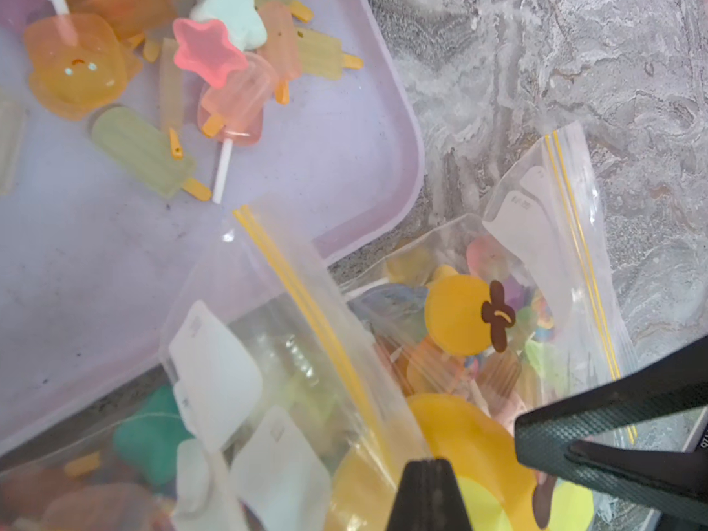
How far away does the spot at pixel column 209, row 40 sit from the point where this was shot? A rough figure will do.
The depth is 14 centimeters.

What's the z-distance of the spot at pixel column 74, row 284 from the camera? A rough figure will do.
About 14 centimeters from the camera.

closer to camera: the spot at pixel column 595, row 100 or the spot at pixel column 319, row 23?
The spot at pixel column 319, row 23 is closer.

So how far away from us is the spot at pixel column 447, row 474 in this picture? A rough figure will do.
Depth: 9 centimeters.

What's the z-distance of the spot at pixel column 94, row 238 from the camera? A rough figure will do.
Looks like 14 centimeters.

Find the distance between the spot at pixel column 119, row 286 and the camera. A rough figure will do.
The spot at pixel column 119, row 286 sits about 14 centimeters away.

I want to know how far the spot at pixel column 119, row 286 is from the spot at pixel column 595, row 100. A rough figure will do.
Estimated: 28 centimeters.

